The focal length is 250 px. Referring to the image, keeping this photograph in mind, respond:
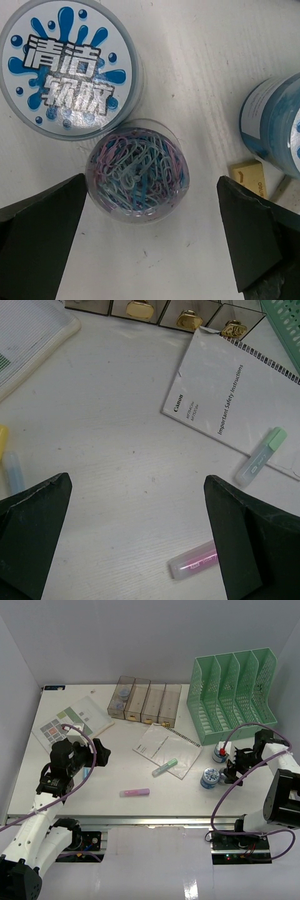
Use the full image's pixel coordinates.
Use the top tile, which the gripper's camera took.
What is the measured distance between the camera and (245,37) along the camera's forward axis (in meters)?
0.168

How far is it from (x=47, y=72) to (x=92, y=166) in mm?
56

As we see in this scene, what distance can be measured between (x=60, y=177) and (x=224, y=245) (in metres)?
0.146

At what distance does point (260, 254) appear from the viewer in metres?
0.084

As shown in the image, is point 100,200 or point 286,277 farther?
point 100,200

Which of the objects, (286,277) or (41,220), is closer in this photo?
(286,277)

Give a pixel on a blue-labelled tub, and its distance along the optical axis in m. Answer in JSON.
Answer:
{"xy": [68, 76], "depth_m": 0.112}

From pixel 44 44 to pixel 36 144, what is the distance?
0.100 metres

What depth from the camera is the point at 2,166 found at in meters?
0.196

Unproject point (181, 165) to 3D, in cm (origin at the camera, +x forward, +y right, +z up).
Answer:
(14.3, 1.8, -0.9)

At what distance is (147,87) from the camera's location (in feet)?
0.584

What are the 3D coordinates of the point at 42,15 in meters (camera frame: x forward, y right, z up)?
(0.107, -0.046, 0.058)

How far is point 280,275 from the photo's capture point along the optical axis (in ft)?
0.229

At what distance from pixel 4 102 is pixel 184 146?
0.138m

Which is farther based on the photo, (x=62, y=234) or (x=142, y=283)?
(x=142, y=283)

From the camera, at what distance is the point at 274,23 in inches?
6.49

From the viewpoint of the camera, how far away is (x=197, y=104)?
0.179 metres

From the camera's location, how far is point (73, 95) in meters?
0.113
